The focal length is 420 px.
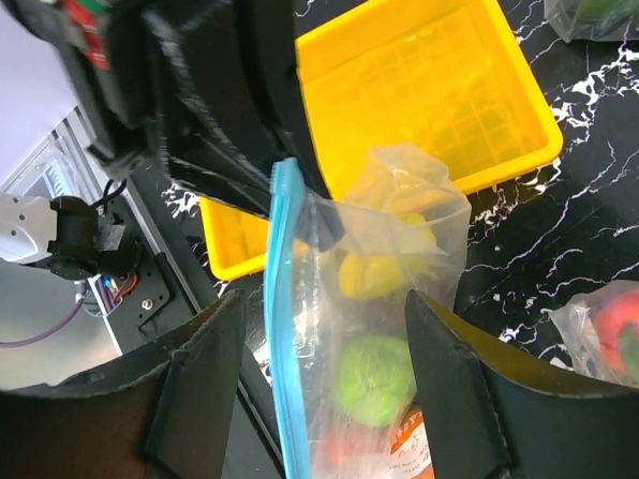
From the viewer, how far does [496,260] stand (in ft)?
1.36

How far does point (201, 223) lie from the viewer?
570 millimetres

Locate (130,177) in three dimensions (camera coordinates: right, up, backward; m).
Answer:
(-0.287, 0.094, -0.643)

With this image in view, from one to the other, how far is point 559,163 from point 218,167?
367mm

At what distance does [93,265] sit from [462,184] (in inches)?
16.83

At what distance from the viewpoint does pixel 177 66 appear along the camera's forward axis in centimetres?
11.3

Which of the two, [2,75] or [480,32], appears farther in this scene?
[2,75]

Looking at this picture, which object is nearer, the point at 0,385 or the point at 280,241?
the point at 280,241

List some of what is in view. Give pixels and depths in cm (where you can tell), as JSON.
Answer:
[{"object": "fake food", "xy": [374, 378]}, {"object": "blue zip strip", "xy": [285, 390], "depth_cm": 18.4}]

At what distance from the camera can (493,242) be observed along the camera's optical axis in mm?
420

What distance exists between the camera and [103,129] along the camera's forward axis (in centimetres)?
15.3

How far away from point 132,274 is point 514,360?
57.7 cm

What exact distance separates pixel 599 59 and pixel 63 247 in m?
0.60

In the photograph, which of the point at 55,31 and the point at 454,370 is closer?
the point at 454,370

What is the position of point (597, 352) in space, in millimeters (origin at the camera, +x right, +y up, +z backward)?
(208, -84, -304)

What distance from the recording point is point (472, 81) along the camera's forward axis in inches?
18.16

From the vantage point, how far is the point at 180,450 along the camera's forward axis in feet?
0.27

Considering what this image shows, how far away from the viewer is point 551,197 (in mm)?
408
